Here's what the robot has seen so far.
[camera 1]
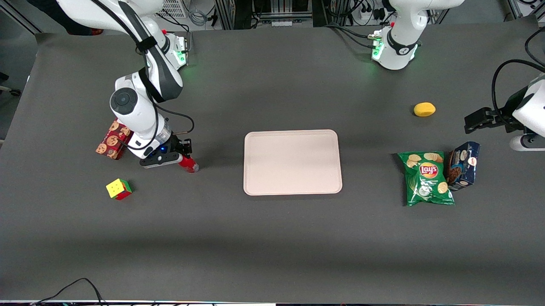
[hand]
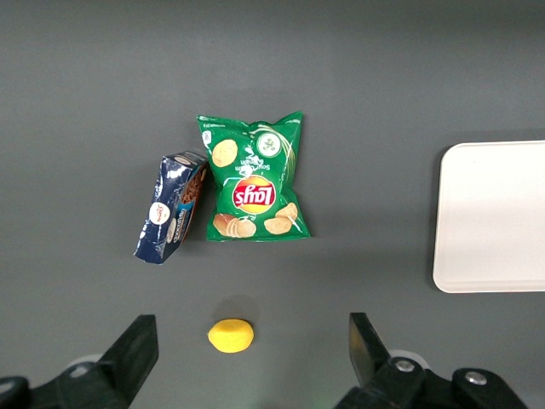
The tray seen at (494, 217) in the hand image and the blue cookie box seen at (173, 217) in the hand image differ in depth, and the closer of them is the blue cookie box.
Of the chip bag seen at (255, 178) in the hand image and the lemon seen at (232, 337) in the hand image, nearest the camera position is the chip bag.
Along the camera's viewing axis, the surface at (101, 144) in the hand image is 53 cm out.
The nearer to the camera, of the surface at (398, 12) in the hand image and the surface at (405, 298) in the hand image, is the surface at (398, 12) in the hand image.
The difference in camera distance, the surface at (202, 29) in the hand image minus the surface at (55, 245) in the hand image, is -8 cm.
